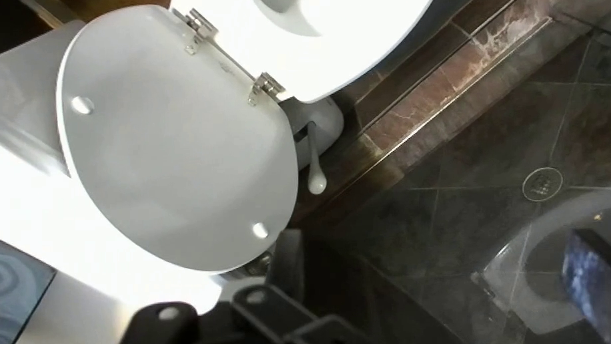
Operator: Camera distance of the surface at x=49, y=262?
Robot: approximately 48.3 cm
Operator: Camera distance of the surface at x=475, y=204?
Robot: approximately 108.2 cm
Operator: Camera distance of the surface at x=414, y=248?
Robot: approximately 113.4 cm
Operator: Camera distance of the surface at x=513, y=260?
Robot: approximately 99.9 cm
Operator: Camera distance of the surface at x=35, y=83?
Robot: approximately 52.0 cm
